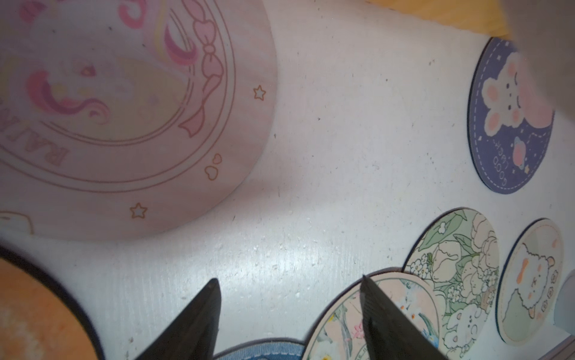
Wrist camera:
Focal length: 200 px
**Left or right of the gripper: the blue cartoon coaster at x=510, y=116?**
Going by the photo, right.

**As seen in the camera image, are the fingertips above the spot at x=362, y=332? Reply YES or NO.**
YES.

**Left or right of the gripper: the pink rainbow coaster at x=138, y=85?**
Going by the photo, left.

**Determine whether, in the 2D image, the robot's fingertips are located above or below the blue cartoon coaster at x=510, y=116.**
In the 2D image, the robot's fingertips are below the blue cartoon coaster at x=510, y=116.

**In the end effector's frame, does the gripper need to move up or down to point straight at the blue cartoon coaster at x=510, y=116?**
It's up.

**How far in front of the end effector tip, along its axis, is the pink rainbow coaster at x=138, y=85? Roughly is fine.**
The pink rainbow coaster at x=138, y=85 is 5 centimetres ahead.

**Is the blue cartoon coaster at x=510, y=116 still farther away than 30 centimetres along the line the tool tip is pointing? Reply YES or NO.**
NO

